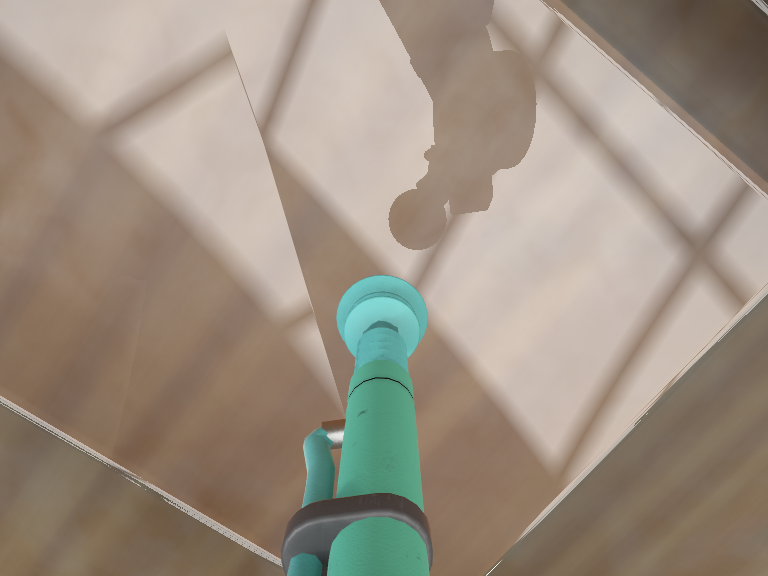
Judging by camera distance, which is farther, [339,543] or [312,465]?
[312,465]

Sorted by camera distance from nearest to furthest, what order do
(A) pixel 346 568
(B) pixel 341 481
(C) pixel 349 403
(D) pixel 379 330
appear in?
(A) pixel 346 568 < (B) pixel 341 481 < (C) pixel 349 403 < (D) pixel 379 330

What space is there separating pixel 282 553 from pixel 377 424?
37 millimetres

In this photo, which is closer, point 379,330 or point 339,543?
point 339,543

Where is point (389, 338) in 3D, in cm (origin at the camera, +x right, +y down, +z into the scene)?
(0.2, 1.5, 19.6)

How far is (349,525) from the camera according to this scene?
0.374 ft

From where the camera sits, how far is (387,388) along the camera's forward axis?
0.160 meters

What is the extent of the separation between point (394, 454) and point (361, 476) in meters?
0.010

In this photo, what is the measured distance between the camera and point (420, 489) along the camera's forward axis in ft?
0.428

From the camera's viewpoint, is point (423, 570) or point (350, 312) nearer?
point (423, 570)

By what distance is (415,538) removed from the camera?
0.112 metres

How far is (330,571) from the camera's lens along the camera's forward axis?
10.8 centimetres

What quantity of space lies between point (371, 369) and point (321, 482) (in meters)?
0.041

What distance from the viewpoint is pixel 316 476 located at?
138 millimetres

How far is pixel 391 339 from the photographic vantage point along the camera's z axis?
0.196 meters

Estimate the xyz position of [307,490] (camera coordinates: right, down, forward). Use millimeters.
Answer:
(-16, 43, 135)

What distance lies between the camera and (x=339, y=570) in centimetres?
10.5

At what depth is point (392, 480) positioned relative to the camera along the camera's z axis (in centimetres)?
12.4

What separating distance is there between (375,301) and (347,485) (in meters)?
0.094

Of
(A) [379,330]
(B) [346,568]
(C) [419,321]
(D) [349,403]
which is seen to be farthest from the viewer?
(C) [419,321]

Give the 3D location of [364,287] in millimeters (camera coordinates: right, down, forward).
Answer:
(-7, 0, 225)

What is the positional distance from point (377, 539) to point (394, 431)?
0.036 meters

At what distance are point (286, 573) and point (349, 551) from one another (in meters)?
0.018
